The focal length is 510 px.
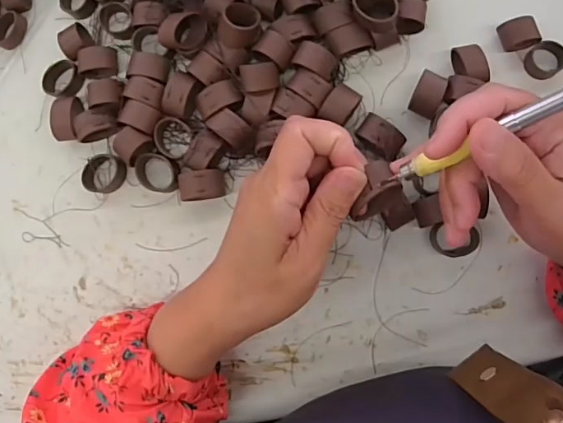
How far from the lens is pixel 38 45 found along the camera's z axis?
0.370 m

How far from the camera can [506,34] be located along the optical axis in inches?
12.70

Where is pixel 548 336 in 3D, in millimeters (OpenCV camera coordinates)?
(201, 89, 330)

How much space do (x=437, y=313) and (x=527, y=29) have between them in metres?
0.213

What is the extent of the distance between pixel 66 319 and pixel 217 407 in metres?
0.149

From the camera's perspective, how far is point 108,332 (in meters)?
0.310

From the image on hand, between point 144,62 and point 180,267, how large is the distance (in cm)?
15.0

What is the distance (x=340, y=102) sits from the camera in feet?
1.063

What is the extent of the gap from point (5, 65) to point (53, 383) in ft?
0.876

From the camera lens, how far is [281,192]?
0.245 m

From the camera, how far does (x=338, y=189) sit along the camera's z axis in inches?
10.14

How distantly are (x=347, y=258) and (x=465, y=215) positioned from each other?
0.398ft

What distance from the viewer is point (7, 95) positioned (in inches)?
14.73

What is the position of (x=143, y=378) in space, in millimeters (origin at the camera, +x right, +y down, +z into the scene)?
(-79, 96, 271)

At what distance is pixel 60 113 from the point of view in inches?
13.56

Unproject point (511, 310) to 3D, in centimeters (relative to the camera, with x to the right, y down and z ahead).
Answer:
(16.8, 6.8, 33.3)

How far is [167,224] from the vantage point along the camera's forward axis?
358 millimetres
